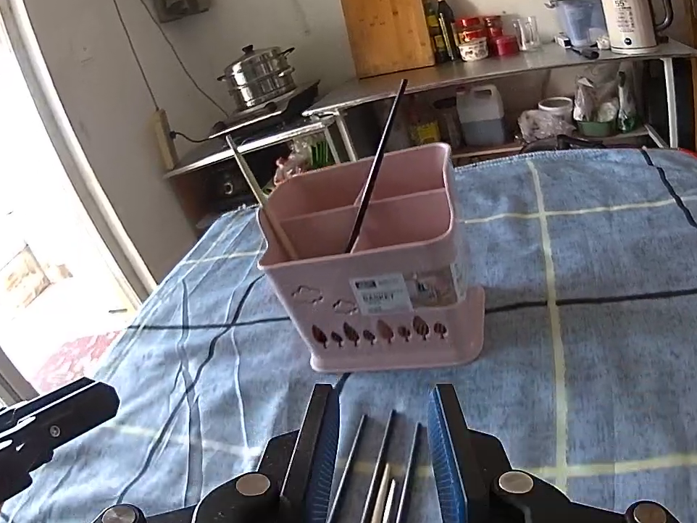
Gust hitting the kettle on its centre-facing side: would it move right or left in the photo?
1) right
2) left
1
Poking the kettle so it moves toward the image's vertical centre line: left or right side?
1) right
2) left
1
